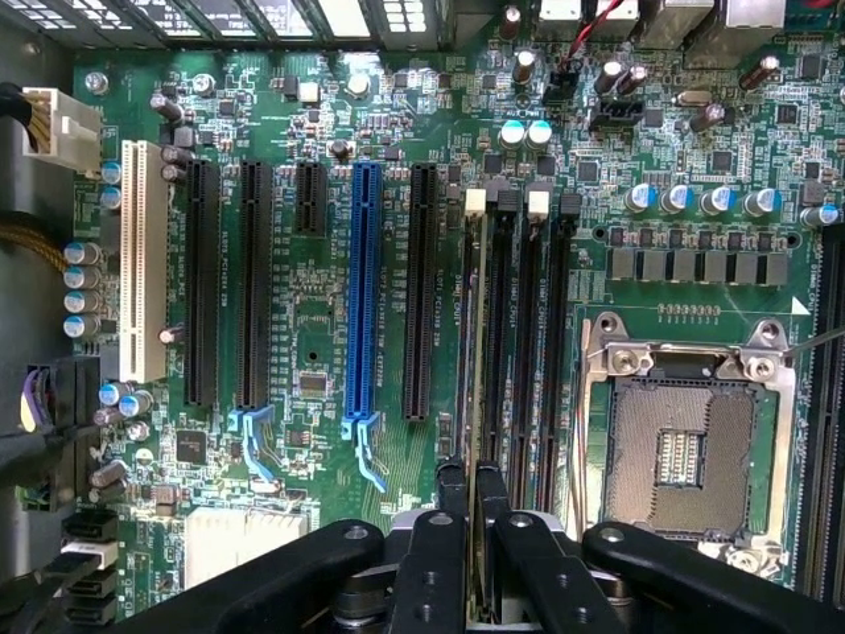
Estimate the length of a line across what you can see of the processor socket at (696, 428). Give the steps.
Real size ≈ 7.7 cm
Endpoints: (575, 421), (792, 434)
Size in the image = √((792 - 575)² + (434 - 421)²) = 217 px
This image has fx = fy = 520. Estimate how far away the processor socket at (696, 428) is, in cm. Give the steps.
Distance = focal length × real size / size in the image = 520 × 7.7 / 217 = 18.5 cm
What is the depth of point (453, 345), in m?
0.191
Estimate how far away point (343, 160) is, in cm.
19.1
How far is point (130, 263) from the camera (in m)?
0.182
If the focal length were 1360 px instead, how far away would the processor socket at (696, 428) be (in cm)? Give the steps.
Distance = focal length × real size / size in the image = 1360 × 7.7 / 217 = 48.3 cm
